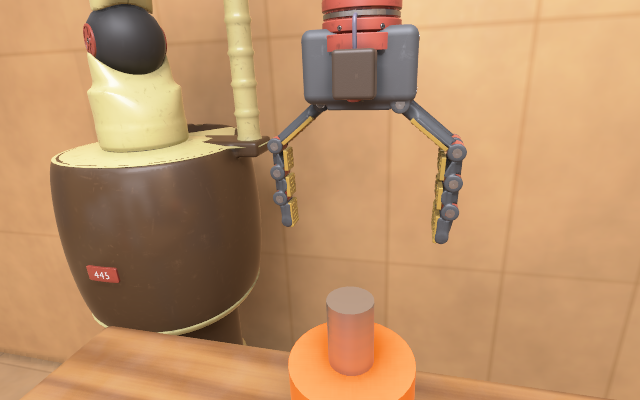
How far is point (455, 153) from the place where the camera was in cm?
30.2

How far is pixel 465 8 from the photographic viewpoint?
0.818 metres

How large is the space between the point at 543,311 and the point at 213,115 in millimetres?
1031

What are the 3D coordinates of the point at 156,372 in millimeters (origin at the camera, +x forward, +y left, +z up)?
(437, 189, -199)

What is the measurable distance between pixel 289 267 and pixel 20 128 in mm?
979

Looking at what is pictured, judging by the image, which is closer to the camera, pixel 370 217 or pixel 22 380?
pixel 370 217

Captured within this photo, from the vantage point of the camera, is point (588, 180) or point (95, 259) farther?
point (588, 180)

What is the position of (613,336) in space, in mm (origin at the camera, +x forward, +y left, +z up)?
(979, -759, -353)

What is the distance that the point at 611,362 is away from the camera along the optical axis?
100.4 cm

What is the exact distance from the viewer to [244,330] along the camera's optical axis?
1279 mm

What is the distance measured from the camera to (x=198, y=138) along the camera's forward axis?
75.5 centimetres

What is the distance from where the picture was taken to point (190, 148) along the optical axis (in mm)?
689

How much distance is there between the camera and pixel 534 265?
96.7cm

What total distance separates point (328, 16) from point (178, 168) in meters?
0.418

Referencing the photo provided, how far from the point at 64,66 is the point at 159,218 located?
31.70 inches

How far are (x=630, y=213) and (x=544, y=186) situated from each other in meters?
0.195

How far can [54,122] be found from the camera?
3.878ft

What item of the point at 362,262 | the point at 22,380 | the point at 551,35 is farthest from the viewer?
the point at 22,380

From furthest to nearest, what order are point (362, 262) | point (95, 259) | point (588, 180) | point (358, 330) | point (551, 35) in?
point (362, 262)
point (588, 180)
point (551, 35)
point (95, 259)
point (358, 330)

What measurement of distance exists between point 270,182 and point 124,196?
50.1cm

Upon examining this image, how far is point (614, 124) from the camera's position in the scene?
82.3 centimetres

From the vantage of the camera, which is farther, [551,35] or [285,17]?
[285,17]

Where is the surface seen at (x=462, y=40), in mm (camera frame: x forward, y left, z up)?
(839, -316, 353)
